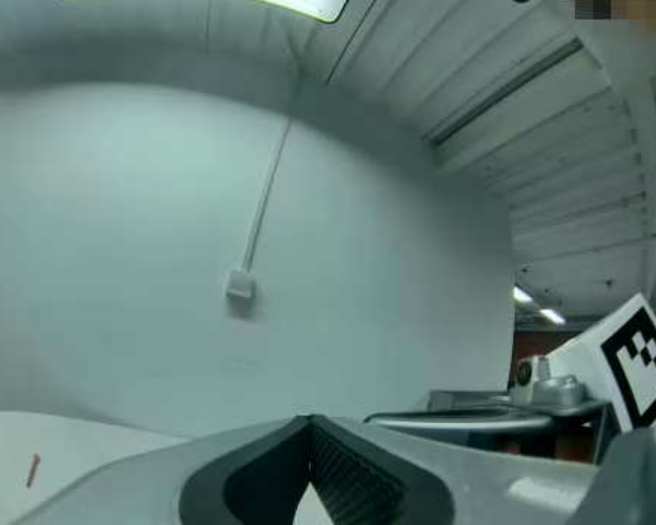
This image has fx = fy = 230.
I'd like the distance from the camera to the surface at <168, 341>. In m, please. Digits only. 0.64
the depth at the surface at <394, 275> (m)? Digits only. 1.20
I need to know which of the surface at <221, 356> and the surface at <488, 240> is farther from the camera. surface at <488, 240>
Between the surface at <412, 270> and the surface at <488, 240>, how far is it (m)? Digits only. 1.25
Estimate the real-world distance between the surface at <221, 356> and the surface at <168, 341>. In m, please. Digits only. 0.19
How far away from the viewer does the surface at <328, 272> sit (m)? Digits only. 1.01
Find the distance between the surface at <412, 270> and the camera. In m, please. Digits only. 1.29
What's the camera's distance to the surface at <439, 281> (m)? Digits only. 1.40
